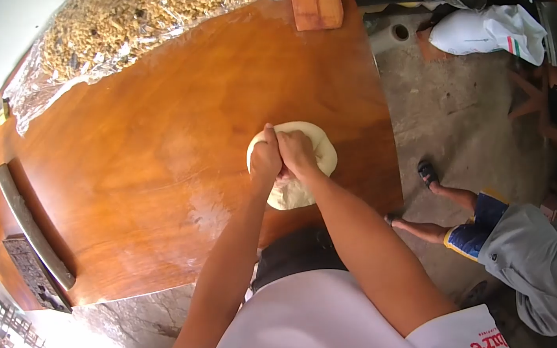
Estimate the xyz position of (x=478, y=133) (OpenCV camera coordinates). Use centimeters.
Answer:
(156.3, -34.0, 140.1)

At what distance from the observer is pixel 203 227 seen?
1.951 ft

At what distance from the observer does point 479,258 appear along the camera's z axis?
2.614 ft

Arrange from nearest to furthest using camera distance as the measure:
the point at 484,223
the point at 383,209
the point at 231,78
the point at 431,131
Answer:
the point at 231,78, the point at 383,209, the point at 484,223, the point at 431,131

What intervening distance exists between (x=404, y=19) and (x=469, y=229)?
1.284m

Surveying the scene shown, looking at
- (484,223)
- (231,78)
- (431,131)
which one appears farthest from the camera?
(431,131)

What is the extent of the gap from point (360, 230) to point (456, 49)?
146.5 centimetres

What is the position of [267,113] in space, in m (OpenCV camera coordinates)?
(-0.025, -0.135, 0.528)

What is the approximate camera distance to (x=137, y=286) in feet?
2.100

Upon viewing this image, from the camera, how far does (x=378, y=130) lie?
560 millimetres

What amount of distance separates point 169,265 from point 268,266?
0.326 meters

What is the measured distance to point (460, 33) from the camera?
90.5 cm

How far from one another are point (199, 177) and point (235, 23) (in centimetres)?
36.4

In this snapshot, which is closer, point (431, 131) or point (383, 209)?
point (383, 209)

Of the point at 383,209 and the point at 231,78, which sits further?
the point at 383,209

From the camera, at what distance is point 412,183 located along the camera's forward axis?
4.891ft

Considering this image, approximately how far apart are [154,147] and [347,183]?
488 millimetres

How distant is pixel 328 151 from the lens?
518 millimetres

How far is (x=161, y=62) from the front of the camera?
1.469ft

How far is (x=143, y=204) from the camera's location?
55.9 centimetres

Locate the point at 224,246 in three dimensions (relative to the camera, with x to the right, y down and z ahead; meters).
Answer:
(-0.083, 0.110, 0.353)

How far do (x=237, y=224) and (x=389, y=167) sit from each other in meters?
0.429

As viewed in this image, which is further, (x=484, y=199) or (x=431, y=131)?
(x=431, y=131)
